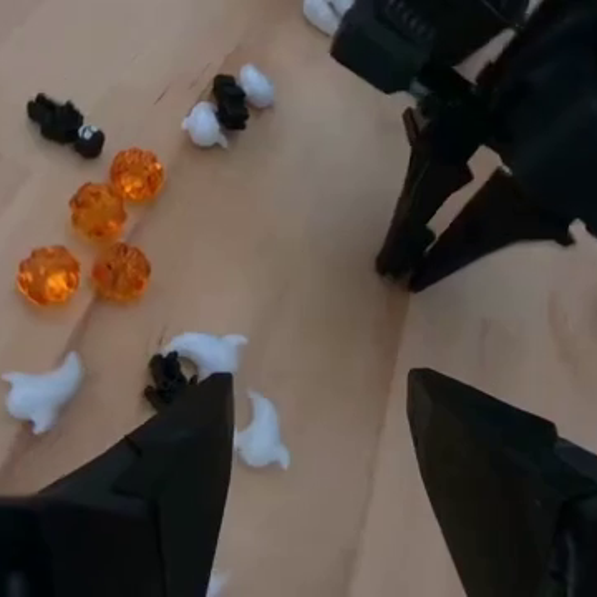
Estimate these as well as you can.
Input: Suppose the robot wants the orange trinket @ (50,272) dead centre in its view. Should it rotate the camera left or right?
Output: left
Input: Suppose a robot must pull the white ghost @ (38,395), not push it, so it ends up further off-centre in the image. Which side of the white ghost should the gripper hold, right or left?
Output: left
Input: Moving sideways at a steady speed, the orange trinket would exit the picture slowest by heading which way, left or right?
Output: right
